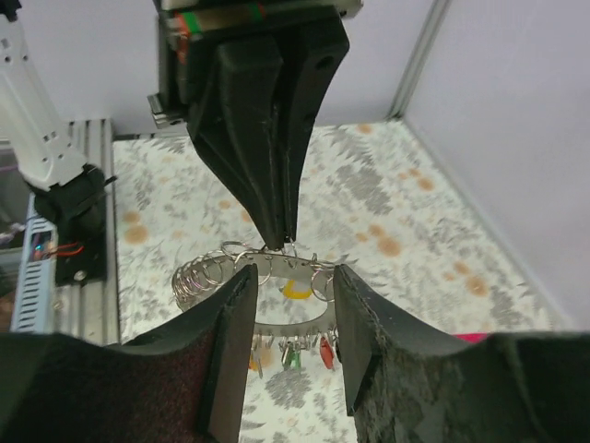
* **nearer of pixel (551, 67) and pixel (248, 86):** pixel (248, 86)
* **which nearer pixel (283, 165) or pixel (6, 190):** pixel (283, 165)
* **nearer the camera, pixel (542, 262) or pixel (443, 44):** pixel (542, 262)
